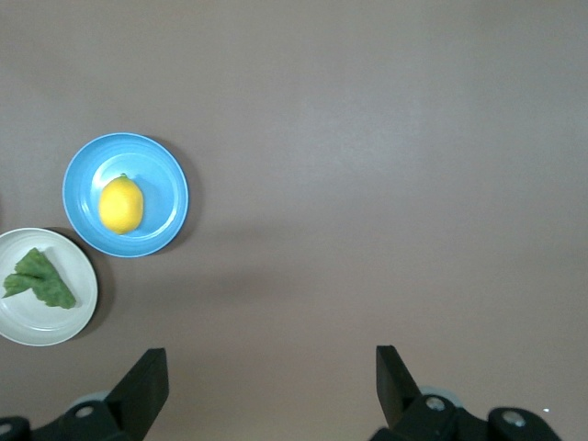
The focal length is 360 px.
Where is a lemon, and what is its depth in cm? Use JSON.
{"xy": [121, 197], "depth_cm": 52.2}
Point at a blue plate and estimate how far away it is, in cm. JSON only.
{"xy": [133, 155], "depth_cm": 57.1}
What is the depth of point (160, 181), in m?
0.577
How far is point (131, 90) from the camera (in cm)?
56.7
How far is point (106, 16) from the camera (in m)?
0.554
